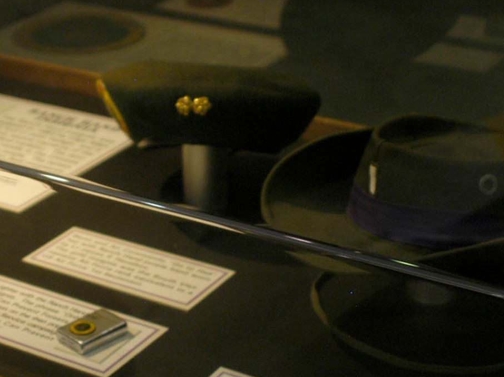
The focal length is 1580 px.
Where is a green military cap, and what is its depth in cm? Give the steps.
Position in the image: (209, 104)
Edge pixels: (97, 90), (313, 113)
Size in the image = √((313 − 97)² + (113 − 90)²) = 217 px
True size ≈ 21.2 cm
Depth = focal length × true size ÷ size in the image = 1580 × 21.2 ÷ 217 = 154.4 cm
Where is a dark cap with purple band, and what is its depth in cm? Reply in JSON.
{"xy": [427, 226], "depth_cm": 132.4}
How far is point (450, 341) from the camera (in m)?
1.166
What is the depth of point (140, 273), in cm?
130.5
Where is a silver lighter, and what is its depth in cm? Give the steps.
Position in the image: (92, 331)
Edge pixels: (58, 340), (126, 322)
Size in the image = √((126 − 58)² + (340 − 322)²) = 70 px
True size ≈ 5.8 cm
Depth = focal length × true size ÷ size in the image = 1580 × 5.8 ÷ 70 = 130.9 cm
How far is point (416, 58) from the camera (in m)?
1.911
